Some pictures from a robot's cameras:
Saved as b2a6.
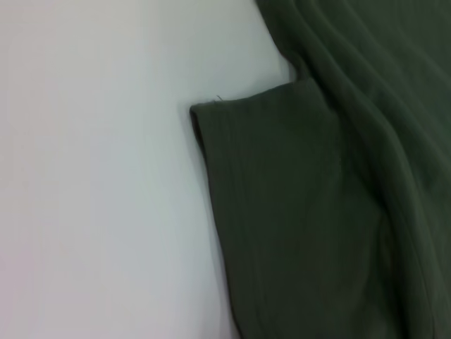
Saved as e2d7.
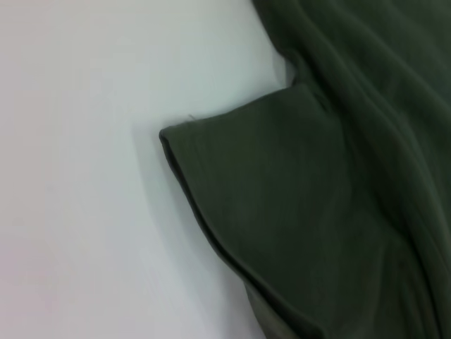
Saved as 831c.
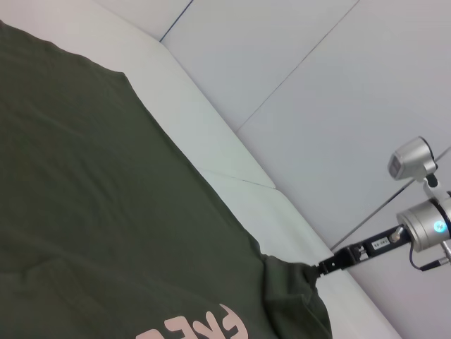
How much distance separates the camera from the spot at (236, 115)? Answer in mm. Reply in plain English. Around 1164 millimetres.
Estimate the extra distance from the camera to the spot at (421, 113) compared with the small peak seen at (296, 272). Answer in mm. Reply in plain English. by 329 millimetres
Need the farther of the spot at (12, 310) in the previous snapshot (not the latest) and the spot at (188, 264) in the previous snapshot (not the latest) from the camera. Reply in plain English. The spot at (188, 264) in the previous snapshot (not the latest) lies farther out.
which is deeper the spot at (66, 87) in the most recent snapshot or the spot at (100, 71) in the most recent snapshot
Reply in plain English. The spot at (100, 71) in the most recent snapshot is the more distant one.
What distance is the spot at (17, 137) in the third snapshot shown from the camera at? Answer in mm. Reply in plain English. About 431 millimetres from the camera.
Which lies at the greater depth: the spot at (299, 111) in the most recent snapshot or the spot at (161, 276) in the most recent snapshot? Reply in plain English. I think the spot at (299, 111) in the most recent snapshot.
